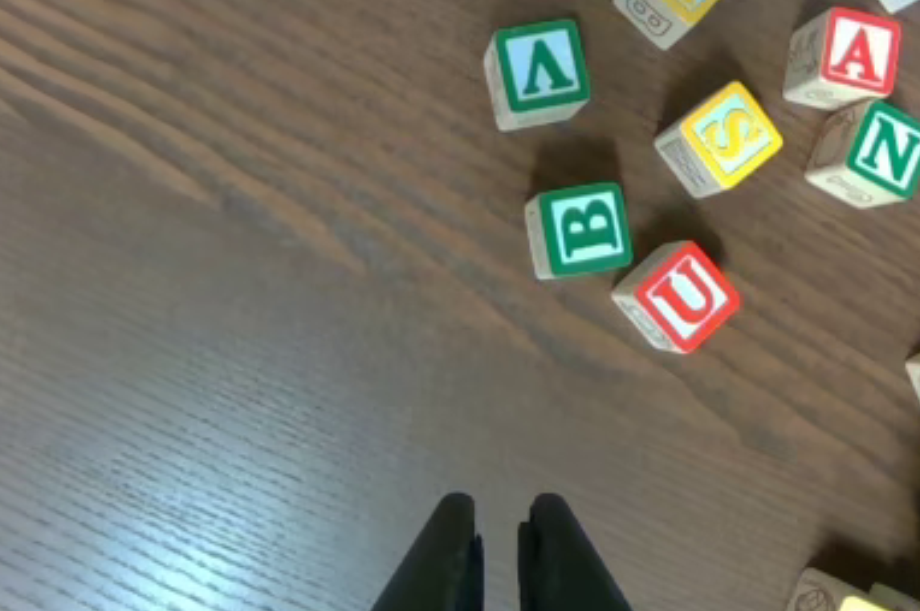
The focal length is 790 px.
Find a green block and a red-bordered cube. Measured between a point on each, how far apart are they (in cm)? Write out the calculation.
Green block: at (576, 215), depth ≈ 27.6 cm
Red-bordered cube: at (677, 299), depth ≈ 27.9 cm
Difference across the image ≈ 4.7 cm
Depth difference = 27.9 - 27.6 = 0.3 cm
Distance = sqrt(difference across the image^2 + depth difference^2) = sqrt(4.7^2 + 0.3^2) = 4.7 cm
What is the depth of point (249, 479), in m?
0.287
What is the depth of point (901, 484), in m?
0.320
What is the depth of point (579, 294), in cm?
30.6
